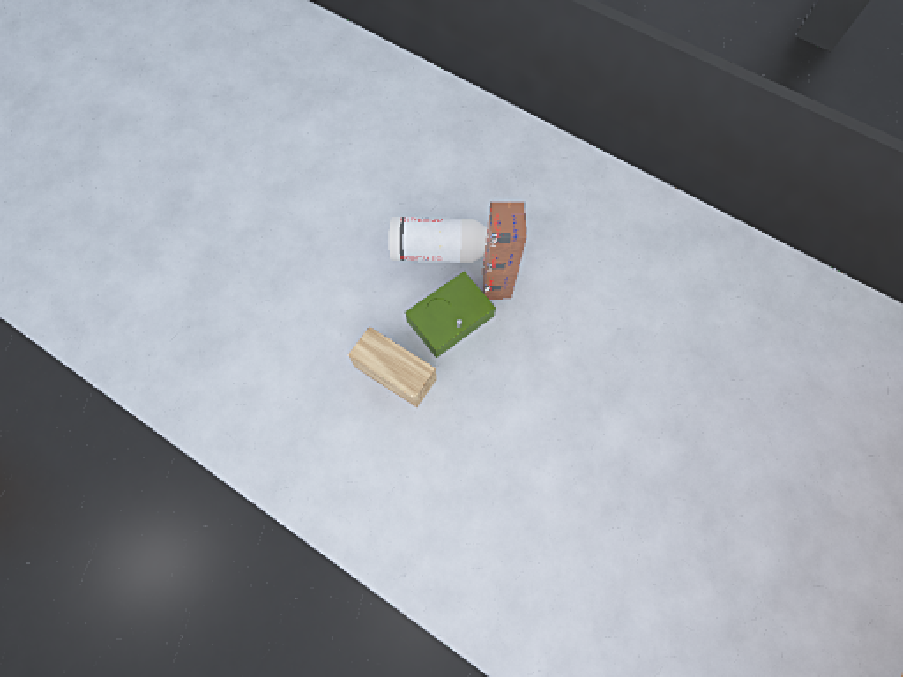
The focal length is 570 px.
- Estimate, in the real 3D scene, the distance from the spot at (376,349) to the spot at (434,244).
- ~17.8 cm
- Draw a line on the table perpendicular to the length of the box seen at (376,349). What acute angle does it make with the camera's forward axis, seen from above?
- ~33°
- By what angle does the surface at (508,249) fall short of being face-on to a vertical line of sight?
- ~90°
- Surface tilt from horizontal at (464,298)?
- ~0°
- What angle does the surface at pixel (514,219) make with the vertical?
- ~90°
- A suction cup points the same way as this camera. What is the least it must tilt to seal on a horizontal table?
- ~20°
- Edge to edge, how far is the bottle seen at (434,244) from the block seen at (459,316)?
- ~1.9 cm
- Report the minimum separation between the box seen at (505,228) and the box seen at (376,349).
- ~14.2 cm
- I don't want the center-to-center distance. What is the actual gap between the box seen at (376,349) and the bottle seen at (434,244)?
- ~11.9 cm
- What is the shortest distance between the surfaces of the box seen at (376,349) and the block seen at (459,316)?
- ~2.7 cm
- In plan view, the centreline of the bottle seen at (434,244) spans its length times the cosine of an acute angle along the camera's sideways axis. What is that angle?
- ~2°
